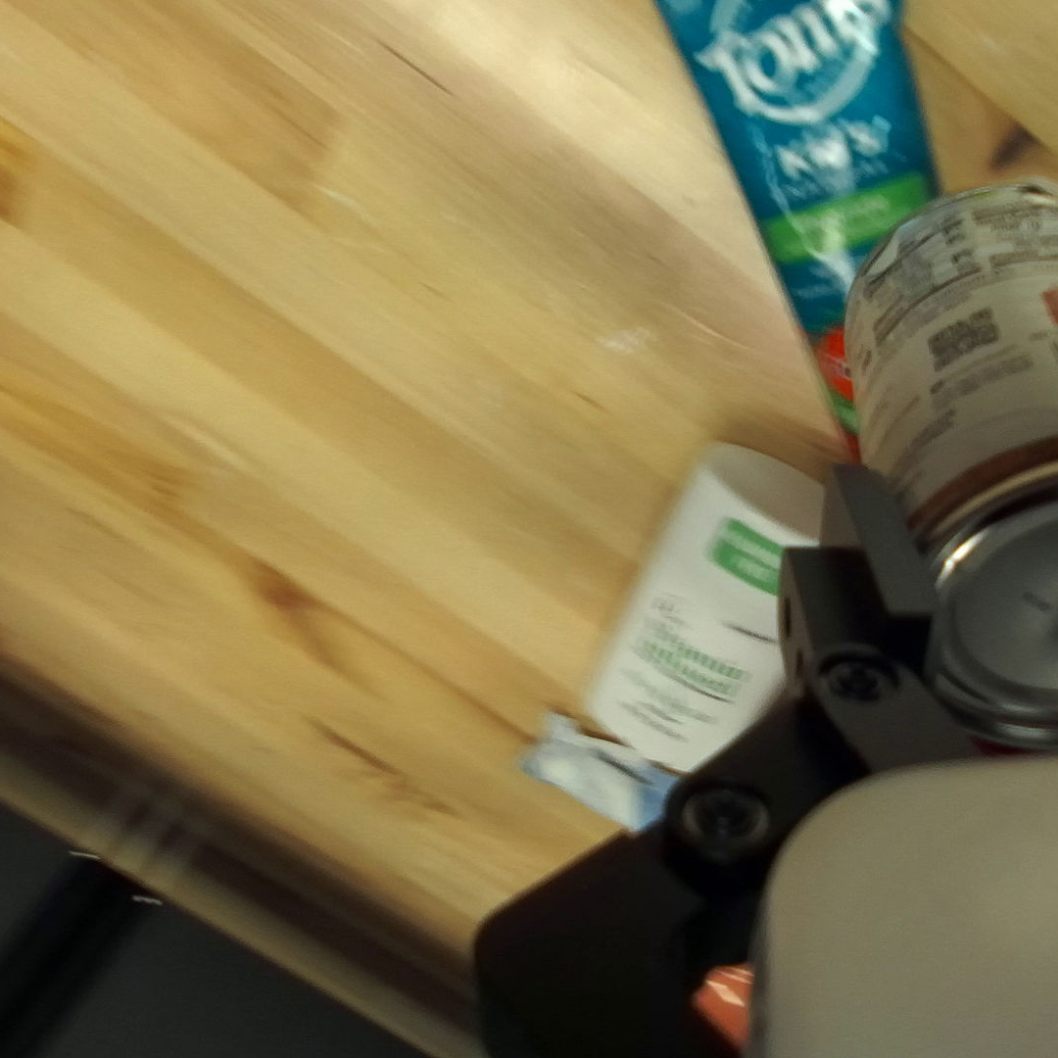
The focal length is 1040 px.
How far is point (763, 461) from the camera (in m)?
0.305
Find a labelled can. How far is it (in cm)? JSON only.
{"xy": [1057, 354], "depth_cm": 13.8}
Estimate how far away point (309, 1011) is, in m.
0.609
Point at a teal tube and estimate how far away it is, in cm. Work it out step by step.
Pixel: (822, 168)
Endpoints: (757, 222), (928, 149)
Size in the image = √((928 - 757)² + (222 - 149)²) = 186 px
True size ≈ 4.1 cm
Depth = focal length × true size / size in the image = 1040 × 4.1 / 186 = 22.9 cm
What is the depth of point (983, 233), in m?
0.166
